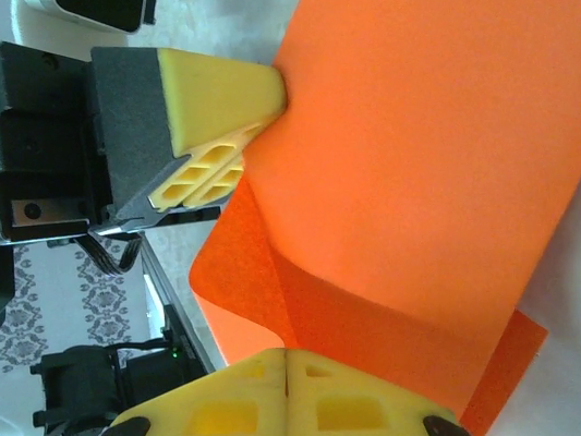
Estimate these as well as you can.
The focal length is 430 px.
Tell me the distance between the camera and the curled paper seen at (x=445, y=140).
10.4 cm
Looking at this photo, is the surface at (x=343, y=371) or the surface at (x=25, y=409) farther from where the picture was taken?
The surface at (x=25, y=409)
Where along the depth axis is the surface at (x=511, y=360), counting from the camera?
10.5 cm
